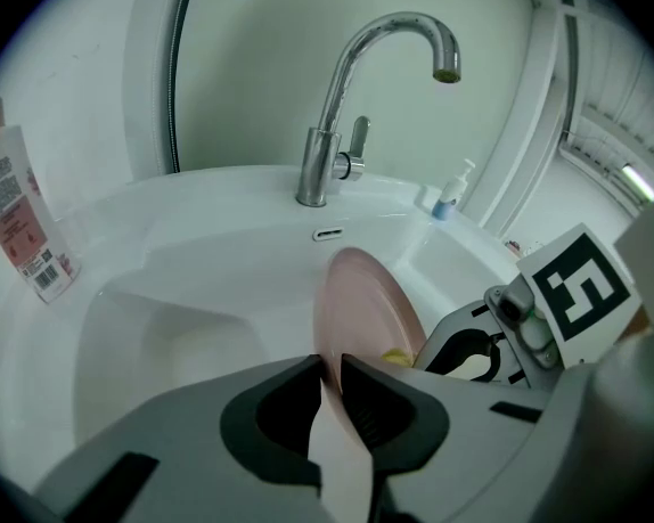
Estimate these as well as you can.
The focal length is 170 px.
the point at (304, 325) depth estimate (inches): 10.1
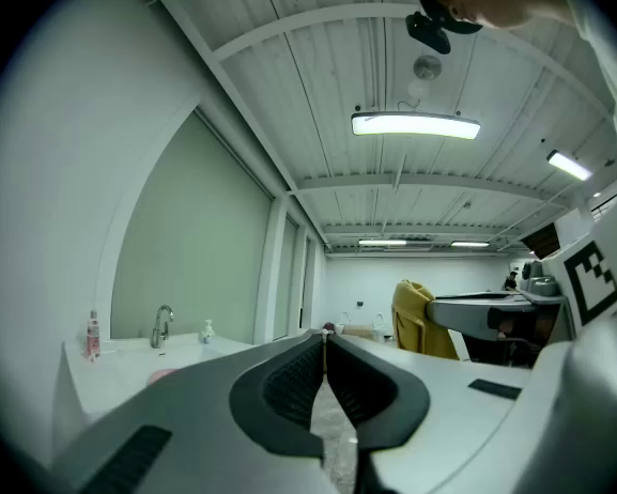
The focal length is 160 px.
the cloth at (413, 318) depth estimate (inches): 6.1
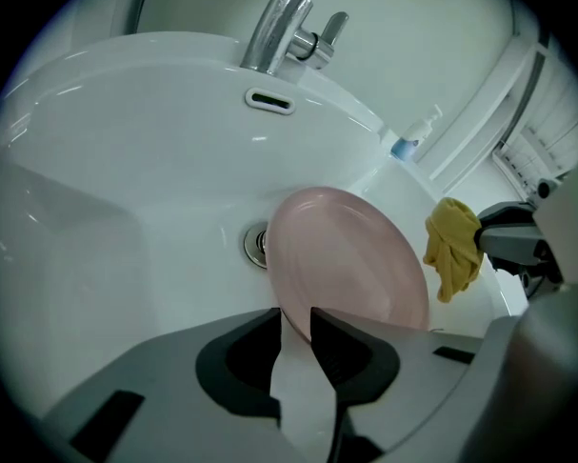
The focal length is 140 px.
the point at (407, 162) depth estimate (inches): 11.7
